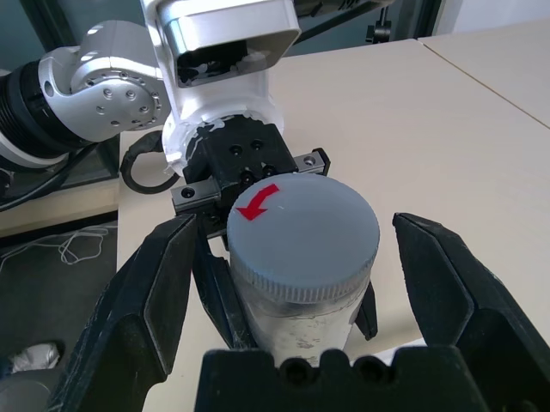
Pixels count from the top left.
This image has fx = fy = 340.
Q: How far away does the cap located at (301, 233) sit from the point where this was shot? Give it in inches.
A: 4.6 in
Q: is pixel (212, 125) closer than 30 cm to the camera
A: yes
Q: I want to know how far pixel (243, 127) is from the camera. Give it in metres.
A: 0.177 m
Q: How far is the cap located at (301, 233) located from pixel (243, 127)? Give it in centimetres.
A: 8.2 cm
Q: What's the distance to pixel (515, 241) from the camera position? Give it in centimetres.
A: 34.7 cm
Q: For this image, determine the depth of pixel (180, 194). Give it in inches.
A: 6.5 in
